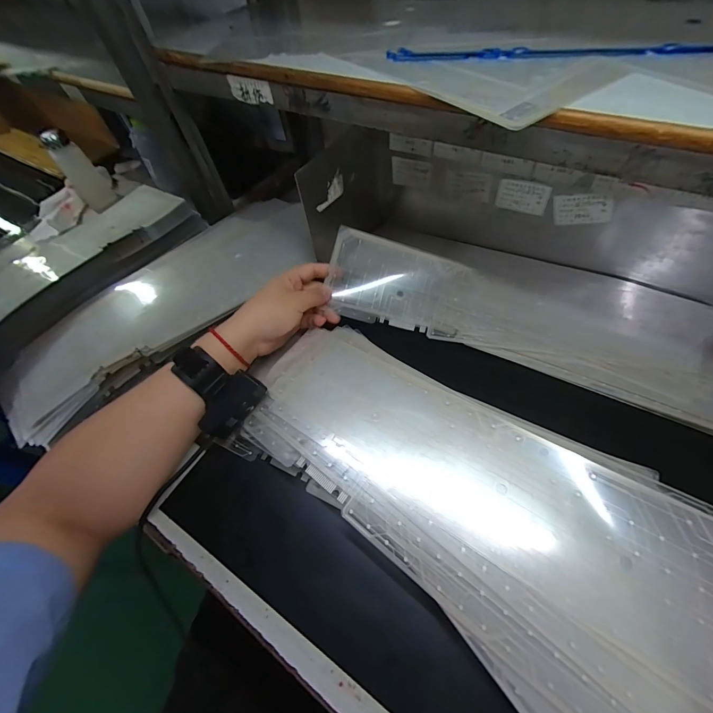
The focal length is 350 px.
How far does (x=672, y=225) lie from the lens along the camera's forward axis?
1.247 feet

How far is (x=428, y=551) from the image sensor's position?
277 millimetres

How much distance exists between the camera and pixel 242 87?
370 mm

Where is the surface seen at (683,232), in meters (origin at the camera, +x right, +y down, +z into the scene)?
(0.357, -0.134, 0.379)

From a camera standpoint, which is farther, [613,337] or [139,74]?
[139,74]

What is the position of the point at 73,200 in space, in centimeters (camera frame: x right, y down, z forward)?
(-57.4, -31.5, 70.7)

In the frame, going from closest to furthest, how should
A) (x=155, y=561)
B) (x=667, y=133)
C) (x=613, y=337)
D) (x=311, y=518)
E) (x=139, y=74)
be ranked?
(x=667, y=133) → (x=311, y=518) → (x=613, y=337) → (x=139, y=74) → (x=155, y=561)

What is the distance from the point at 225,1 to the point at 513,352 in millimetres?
738

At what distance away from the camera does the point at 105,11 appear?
0.40 m

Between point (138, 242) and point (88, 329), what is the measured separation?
17.5 centimetres

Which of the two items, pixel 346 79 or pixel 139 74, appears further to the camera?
pixel 139 74

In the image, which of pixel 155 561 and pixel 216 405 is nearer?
pixel 216 405

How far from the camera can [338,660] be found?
27.3 cm

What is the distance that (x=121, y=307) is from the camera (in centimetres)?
42.0

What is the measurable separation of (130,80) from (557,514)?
68.5 cm

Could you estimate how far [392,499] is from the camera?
300 millimetres

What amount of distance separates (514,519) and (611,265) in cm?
35.4

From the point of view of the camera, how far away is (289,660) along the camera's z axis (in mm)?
276

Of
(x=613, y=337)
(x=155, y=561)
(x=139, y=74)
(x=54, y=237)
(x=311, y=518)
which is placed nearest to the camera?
(x=311, y=518)

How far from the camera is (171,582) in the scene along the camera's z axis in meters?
0.54

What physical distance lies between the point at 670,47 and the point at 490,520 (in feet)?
1.26

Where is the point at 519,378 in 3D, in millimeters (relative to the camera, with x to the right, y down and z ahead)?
(204, 27, 435)

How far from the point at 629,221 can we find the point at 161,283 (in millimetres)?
578
